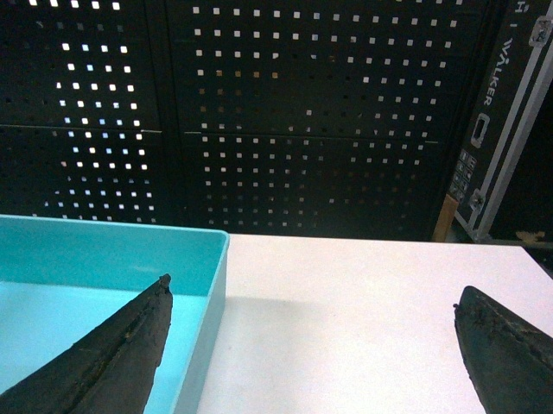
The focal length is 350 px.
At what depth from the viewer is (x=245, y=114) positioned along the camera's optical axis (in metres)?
0.724

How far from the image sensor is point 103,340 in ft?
0.242

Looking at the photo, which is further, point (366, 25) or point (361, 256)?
point (366, 25)

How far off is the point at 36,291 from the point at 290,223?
0.543 m

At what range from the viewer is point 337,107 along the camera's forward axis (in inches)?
28.21

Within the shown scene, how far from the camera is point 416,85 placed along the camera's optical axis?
2.271ft

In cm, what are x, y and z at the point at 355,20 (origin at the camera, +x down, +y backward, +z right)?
(-36.0, -63.5, 13.5)

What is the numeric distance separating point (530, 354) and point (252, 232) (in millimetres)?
813

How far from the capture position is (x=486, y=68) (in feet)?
2.039

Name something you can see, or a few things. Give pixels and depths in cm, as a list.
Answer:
- black flight case (510,129): 153.4 cm

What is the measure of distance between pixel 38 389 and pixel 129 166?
0.801 meters

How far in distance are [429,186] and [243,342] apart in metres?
0.597

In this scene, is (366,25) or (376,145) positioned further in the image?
(376,145)

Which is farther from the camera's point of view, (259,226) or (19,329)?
(259,226)

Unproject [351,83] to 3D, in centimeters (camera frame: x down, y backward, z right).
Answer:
(-26.5, -69.2, 13.8)

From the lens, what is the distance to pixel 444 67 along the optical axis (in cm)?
67.8

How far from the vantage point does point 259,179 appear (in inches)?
31.60

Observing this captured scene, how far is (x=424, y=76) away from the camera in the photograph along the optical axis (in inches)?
26.94
